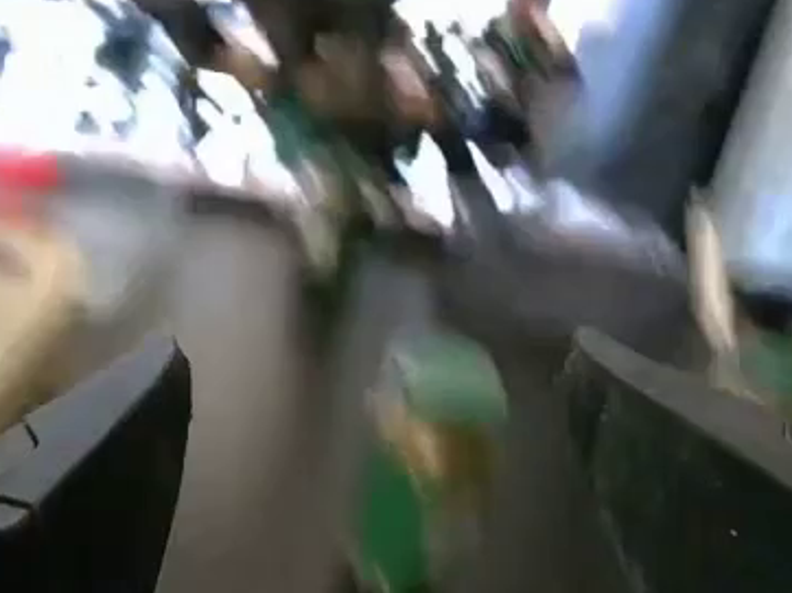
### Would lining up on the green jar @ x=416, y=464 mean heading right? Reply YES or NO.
YES.

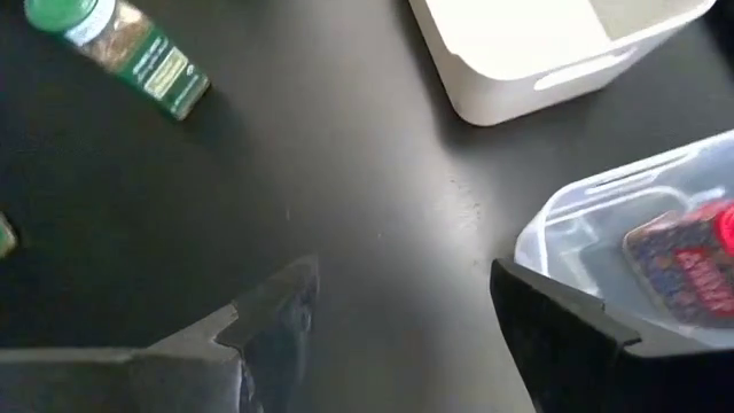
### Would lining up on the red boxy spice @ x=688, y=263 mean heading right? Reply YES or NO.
YES.

